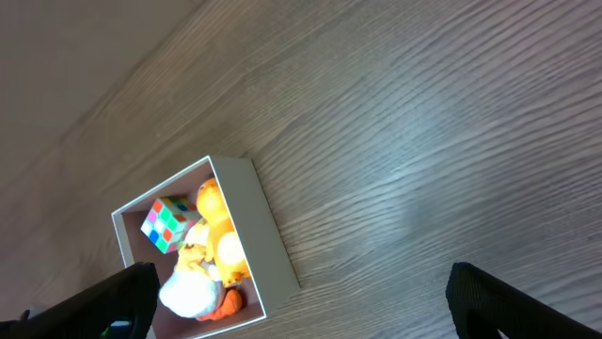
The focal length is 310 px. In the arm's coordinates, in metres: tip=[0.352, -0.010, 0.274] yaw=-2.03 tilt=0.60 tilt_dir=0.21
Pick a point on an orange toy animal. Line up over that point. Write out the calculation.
Orange toy animal: pixel (224, 246)
Going straight down, the gripper lands at: (394, 205)
Error right in the picture ≈ -0.192 m
Error up in the picture ≈ -0.052 m
Picture right, in the arm's axes = (cos(yaw), sin(yaw)) = (cos(-2.03), sin(-2.03)) = (-0.443, -0.896)
Picture up, in the arm's axes = (-sin(yaw), cos(yaw)) = (0.896, -0.443)
Move = error right · picture right + error up · picture up = -0.192 · (-0.443, -0.896) + (-0.052) · (0.896, -0.443) = (0.038, 0.195) m
Target = tip + move = (0.352, -0.010) + (0.038, 0.195) = (0.390, 0.185) m
Length of the move = √(0.038² + 0.195²) = 0.199 m
Lined up before moving (within 0.02 m)? 0.199 ≥ 0.02, so no
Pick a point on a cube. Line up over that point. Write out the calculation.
Cube: pixel (174, 216)
Going straight down, the gripper lands at: (394, 205)
Error right in the picture ≈ -0.290 m
Error up in the picture ≈ -0.023 m
Picture right, in the arm's axes = (cos(yaw), sin(yaw)) = (cos(-2.03), sin(-2.03)) = (-0.443, -0.896)
Picture up, in the arm's axes = (-sin(yaw), cos(yaw)) = (0.896, -0.443)
Move = error right · picture right + error up · picture up = -0.290 · (-0.443, -0.896) + (-0.023) · (0.896, -0.443) = (0.108, 0.270) m
Target = tip + move = (0.352, -0.010) + (0.108, 0.270) = (0.460, 0.260) m
Length of the move = √(0.108² + 0.270²) = 0.291 m
Lined up before moving (within 0.02 m)? 0.291 ≥ 0.02, so no
